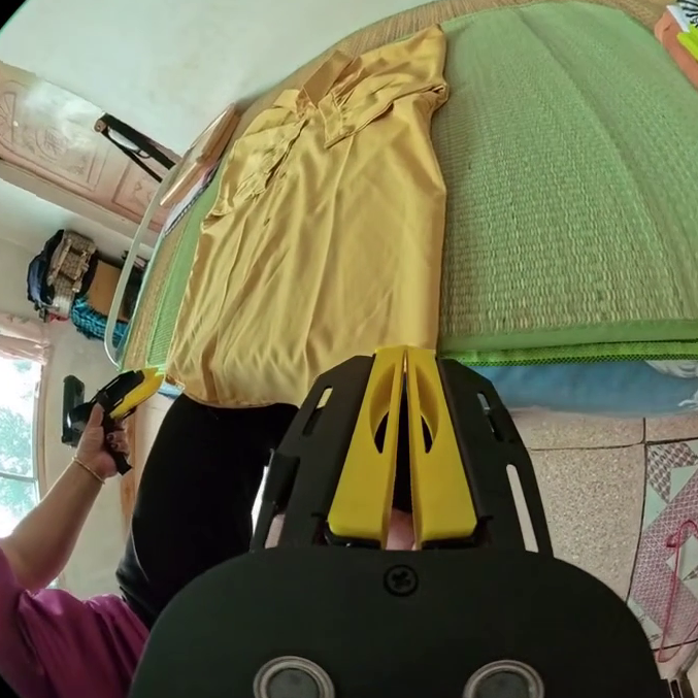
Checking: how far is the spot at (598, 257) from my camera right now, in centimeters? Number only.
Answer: 13.9
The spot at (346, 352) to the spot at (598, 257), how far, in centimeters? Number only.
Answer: 20.6
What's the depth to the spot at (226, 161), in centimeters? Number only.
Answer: 73.4
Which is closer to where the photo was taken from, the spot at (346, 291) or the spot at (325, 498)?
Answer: spot at (325, 498)
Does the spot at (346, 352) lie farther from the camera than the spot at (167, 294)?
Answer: nope
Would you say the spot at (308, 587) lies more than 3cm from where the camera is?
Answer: yep
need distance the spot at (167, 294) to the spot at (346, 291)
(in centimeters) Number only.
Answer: 64.3
